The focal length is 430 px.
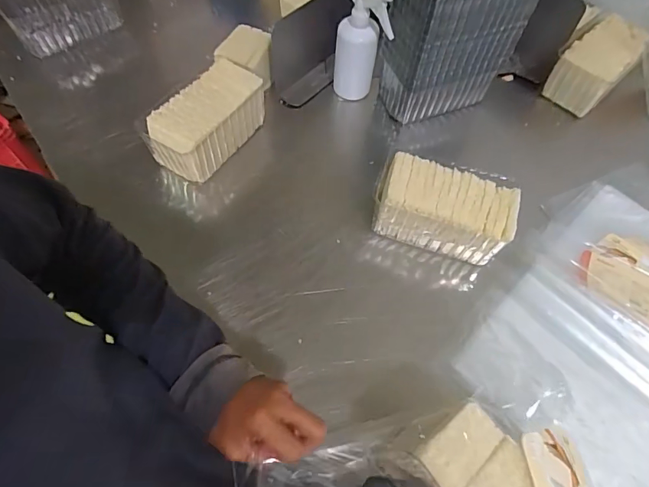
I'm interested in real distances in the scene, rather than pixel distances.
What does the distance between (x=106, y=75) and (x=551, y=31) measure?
89.8 centimetres

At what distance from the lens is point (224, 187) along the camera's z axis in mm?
745

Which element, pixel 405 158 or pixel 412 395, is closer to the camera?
pixel 412 395

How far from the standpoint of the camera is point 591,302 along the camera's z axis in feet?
2.045

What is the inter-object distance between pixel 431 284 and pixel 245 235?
30.8 cm

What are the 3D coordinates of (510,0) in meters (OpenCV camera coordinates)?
(0.280, -0.365, 0.641)

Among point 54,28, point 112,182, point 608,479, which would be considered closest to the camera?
point 608,479

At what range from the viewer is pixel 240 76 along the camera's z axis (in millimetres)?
723

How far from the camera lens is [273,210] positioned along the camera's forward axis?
72.3cm

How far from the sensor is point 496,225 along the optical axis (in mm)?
610

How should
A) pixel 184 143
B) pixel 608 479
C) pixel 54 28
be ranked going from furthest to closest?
1. pixel 54 28
2. pixel 184 143
3. pixel 608 479

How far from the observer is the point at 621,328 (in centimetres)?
60.2

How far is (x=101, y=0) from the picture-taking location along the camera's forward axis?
36.27 inches

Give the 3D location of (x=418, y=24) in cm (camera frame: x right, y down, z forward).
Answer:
(14.0, -32.7, 63.9)

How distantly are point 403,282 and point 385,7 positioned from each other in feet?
1.440

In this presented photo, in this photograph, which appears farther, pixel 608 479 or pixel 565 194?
pixel 565 194

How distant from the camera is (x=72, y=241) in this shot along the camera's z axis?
1.226ft

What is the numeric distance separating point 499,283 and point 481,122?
364mm

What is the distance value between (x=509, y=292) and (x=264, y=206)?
41.4cm

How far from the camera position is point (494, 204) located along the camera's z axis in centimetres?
62.4

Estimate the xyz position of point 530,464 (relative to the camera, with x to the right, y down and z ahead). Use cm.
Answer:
(20.4, 21.9, 42.3)

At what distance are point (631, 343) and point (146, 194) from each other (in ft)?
2.549

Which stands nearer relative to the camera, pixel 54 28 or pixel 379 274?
pixel 379 274
